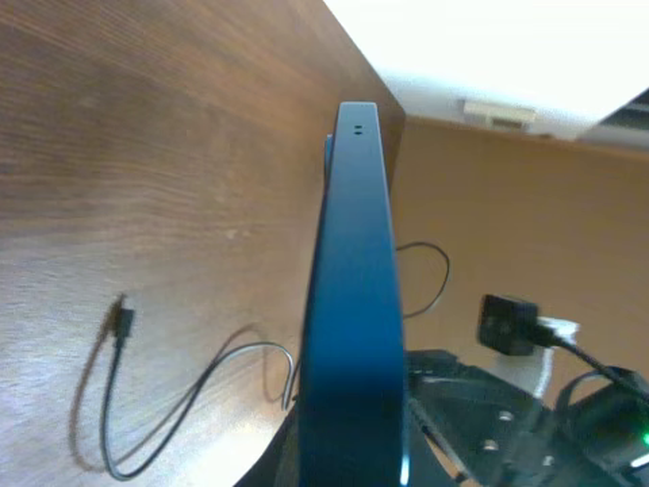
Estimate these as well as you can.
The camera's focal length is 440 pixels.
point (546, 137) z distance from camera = 91 centimeters
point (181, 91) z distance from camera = 30 centimeters
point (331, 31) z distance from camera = 50 centimeters
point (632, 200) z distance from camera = 85 centimeters
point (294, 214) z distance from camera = 52 centimeters
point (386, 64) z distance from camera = 65 centimeters
